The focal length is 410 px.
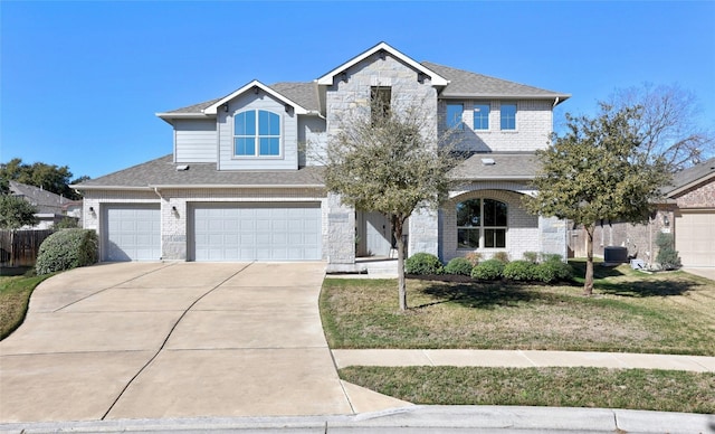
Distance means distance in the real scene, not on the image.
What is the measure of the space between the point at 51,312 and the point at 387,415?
816 cm

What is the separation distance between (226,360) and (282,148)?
40.8 feet

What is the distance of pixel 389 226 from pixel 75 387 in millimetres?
13388

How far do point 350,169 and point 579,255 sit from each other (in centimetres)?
2056

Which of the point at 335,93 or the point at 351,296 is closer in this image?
the point at 351,296

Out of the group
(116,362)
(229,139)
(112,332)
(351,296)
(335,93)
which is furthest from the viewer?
(229,139)

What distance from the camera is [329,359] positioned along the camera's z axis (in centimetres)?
627

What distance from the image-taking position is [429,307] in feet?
31.5

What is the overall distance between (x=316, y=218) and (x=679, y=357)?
12.6 meters

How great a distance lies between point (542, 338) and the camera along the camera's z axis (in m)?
7.35

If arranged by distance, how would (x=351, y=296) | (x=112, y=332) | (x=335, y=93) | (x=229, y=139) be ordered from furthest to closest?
(x=229, y=139), (x=335, y=93), (x=351, y=296), (x=112, y=332)

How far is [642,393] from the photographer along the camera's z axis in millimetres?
5129

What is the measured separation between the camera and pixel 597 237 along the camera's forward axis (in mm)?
23578

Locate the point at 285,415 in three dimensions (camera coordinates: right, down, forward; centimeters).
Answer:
(-80, 219, 456)

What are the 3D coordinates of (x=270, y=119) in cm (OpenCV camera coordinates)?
(-365, -412, 1739)

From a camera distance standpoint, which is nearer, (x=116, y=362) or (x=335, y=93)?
(x=116, y=362)

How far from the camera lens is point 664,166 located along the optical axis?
409 inches

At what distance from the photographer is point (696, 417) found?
14.9 feet

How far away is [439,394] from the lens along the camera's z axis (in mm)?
4992

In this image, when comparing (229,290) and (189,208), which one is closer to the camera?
(229,290)

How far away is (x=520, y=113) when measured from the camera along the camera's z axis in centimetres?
1734

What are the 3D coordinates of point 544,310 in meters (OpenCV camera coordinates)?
(4.28, 2.13, 9.43)

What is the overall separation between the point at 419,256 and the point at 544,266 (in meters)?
3.95
